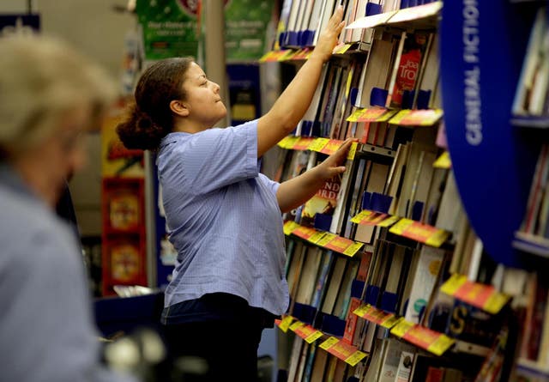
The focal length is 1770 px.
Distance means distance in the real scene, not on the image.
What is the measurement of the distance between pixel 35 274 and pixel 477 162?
2.17 metres

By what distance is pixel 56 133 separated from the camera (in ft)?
11.5

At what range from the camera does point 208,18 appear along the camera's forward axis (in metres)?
10.3

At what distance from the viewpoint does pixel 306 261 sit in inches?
356

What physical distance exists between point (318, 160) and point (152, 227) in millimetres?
7476

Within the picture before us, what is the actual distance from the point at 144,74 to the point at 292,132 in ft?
6.67

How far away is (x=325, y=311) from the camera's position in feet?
27.7

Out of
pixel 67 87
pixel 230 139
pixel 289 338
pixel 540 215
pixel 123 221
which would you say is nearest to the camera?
pixel 67 87

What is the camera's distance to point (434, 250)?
6.23 meters

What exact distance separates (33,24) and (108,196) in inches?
80.5

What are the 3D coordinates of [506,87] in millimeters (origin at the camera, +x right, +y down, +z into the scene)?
(689, -306, 5258)

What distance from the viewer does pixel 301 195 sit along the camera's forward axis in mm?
7730

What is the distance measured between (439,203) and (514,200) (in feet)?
2.98

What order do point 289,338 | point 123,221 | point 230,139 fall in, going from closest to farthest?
point 230,139, point 289,338, point 123,221

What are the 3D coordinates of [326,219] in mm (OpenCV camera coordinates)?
(237, 129, 8102)

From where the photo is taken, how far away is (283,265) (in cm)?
727

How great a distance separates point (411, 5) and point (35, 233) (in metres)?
3.49

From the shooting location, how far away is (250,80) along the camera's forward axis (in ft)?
51.9

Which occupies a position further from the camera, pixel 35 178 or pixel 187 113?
pixel 187 113

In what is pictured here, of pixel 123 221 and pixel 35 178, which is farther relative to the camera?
pixel 123 221

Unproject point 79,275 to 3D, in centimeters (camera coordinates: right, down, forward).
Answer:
(-39, 17, 353)

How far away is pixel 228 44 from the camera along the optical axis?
53.6ft

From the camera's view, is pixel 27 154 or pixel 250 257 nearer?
pixel 27 154
